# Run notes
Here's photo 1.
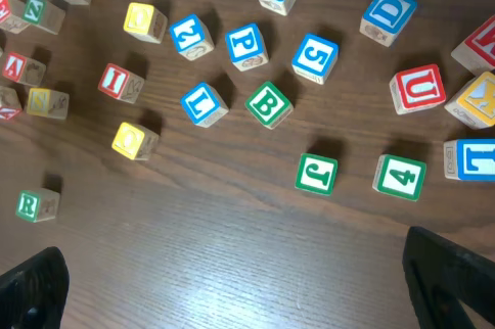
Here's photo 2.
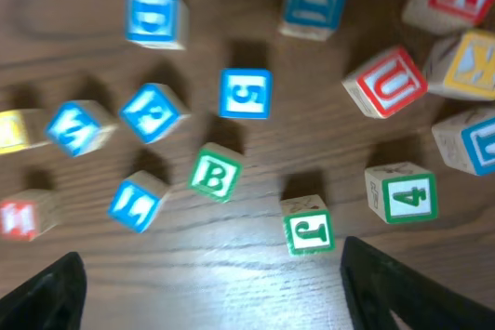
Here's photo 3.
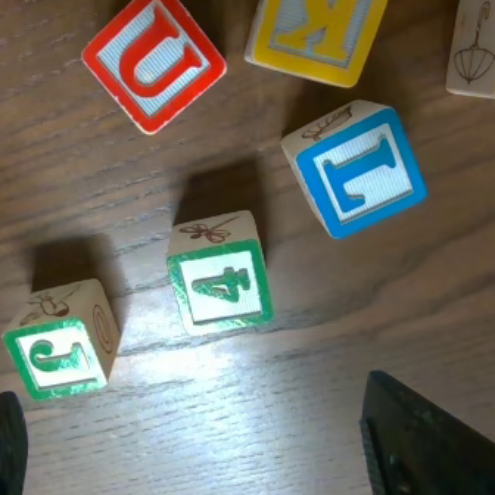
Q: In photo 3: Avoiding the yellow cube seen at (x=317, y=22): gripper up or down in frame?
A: down
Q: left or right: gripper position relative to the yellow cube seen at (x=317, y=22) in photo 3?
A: left
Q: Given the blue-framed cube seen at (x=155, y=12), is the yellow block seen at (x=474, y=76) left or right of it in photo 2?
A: right
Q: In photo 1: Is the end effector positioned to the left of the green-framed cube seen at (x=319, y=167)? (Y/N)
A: Y
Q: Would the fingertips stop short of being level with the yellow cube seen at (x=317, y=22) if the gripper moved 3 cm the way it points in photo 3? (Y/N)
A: Y
